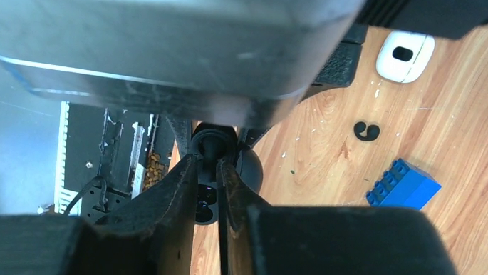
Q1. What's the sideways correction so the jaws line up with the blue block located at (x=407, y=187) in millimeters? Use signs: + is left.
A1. -210

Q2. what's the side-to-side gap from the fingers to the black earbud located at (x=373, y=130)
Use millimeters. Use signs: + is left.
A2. -179

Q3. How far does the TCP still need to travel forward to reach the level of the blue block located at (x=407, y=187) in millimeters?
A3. 78

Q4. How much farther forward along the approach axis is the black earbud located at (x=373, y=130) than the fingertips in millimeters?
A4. 133

